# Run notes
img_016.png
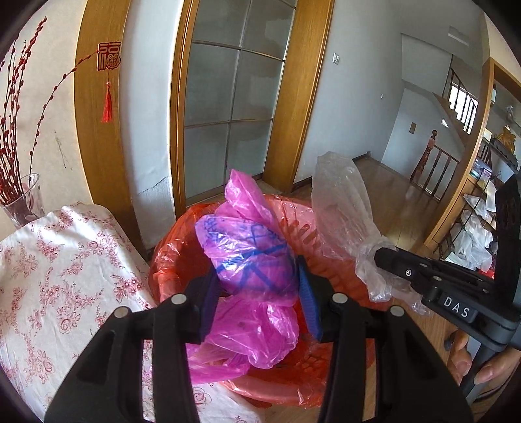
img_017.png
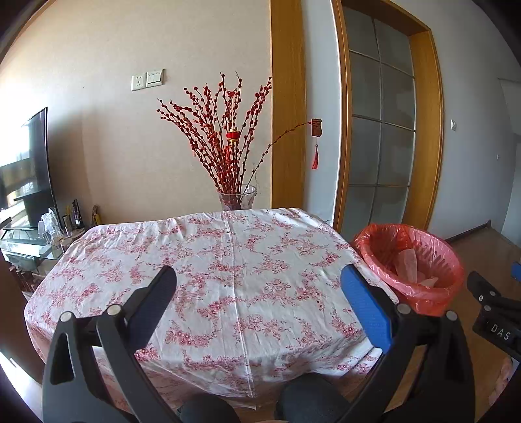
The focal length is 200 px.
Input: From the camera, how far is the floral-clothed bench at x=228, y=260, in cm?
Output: The distance between the lens and the floral-clothed bench at x=228, y=260 is 36.4 cm.
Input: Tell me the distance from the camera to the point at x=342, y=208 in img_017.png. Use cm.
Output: From the lens, the point at x=342, y=208 in img_017.png is about 104.9 cm away.
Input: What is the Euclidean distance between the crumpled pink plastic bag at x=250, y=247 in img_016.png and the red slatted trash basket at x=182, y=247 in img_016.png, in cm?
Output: The distance of the crumpled pink plastic bag at x=250, y=247 in img_016.png from the red slatted trash basket at x=182, y=247 in img_016.png is about 14.3 cm.
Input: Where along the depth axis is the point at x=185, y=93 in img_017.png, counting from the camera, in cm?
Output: Looking through the camera, the point at x=185, y=93 in img_017.png is about 74.8 cm away.
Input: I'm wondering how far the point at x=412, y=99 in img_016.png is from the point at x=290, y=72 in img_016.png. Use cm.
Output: The actual distance between the point at x=290, y=72 in img_016.png and the point at x=412, y=99 in img_016.png is close to 430.2 cm.
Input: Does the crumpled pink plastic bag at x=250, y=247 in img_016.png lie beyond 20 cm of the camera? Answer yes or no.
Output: No
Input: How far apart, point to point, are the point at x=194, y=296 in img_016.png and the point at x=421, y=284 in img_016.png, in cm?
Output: The direct distance between the point at x=194, y=296 in img_016.png and the point at x=421, y=284 in img_016.png works out to 13.9 cm.
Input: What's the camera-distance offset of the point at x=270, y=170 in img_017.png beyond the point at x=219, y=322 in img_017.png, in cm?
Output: The range offset of the point at x=270, y=170 in img_017.png beyond the point at x=219, y=322 in img_017.png is 70.5 cm.
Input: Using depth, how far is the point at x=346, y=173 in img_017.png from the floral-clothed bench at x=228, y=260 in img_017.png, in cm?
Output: The straight-line distance between the point at x=346, y=173 in img_017.png and the floral-clothed bench at x=228, y=260 in img_017.png is 85.7 cm.
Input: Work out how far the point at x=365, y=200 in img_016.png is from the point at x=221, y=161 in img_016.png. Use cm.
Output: The point at x=365, y=200 in img_016.png and the point at x=221, y=161 in img_016.png are 128.0 cm apart.
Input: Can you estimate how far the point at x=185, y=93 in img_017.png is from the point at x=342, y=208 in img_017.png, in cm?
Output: The Euclidean distance from the point at x=342, y=208 in img_017.png to the point at x=185, y=93 in img_017.png measures 99.8 cm.
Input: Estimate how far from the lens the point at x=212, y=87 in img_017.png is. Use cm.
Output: Measured from the camera, the point at x=212, y=87 in img_017.png is 75.8 cm away.
